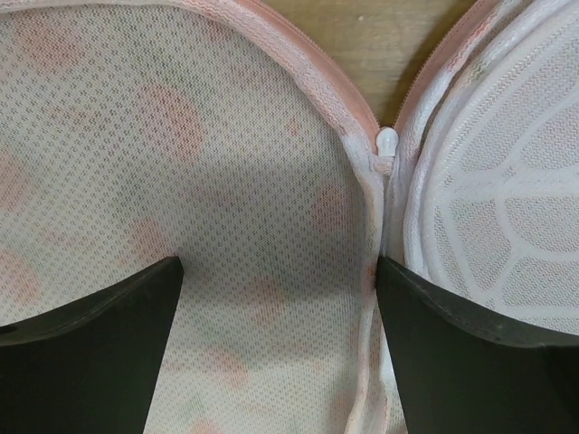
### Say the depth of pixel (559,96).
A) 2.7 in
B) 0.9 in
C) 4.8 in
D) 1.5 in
C)

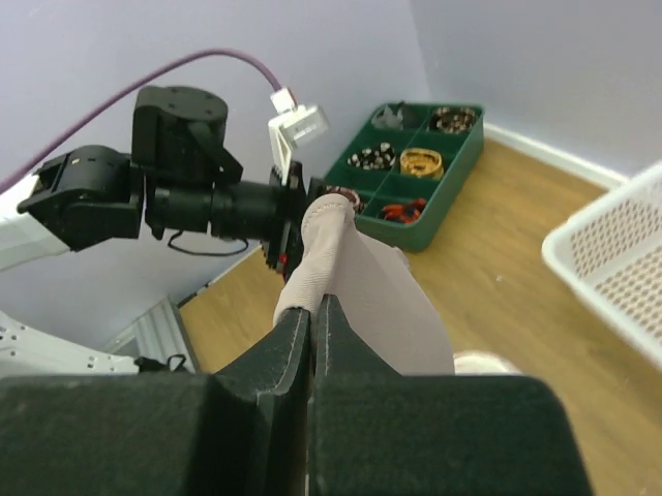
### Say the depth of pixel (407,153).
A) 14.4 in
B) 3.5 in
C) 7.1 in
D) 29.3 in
D)

